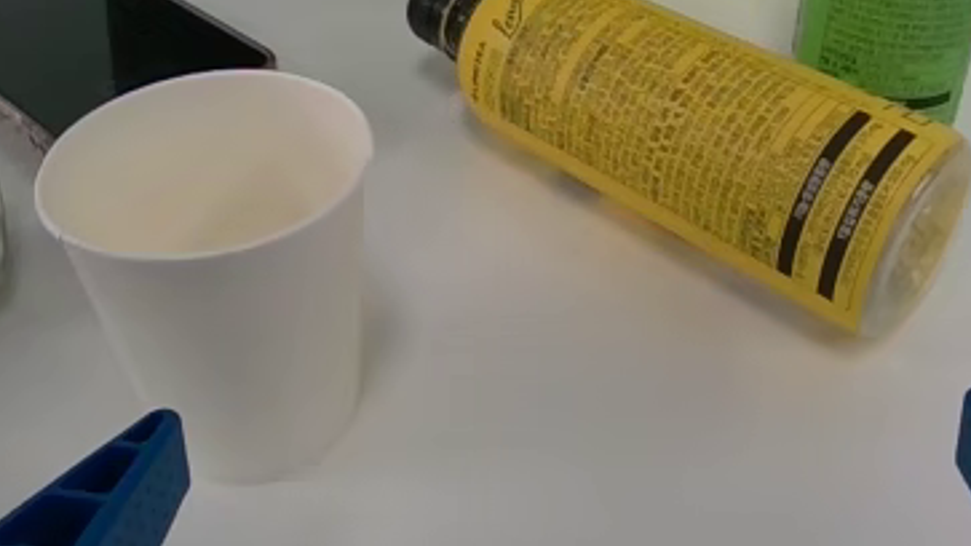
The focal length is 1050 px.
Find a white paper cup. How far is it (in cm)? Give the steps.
Position in the image: (151, 210)
Opposite edges: (157, 86), (346, 425)
Apparent size = sqrt((346 - 157)^2 + (425 - 86)^2) = 388 px
Physical size ≈ 9.8 cm
Depth = focal length * physical size / apparent size = 1050 * 9.8 / 388 = 26.5 cm
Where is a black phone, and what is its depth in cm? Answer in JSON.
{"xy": [41, 36], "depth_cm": 37.4}
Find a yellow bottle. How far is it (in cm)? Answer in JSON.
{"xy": [851, 210], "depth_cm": 27.4}
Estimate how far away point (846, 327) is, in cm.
28.9
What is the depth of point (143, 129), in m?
0.254
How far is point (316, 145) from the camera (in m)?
0.263
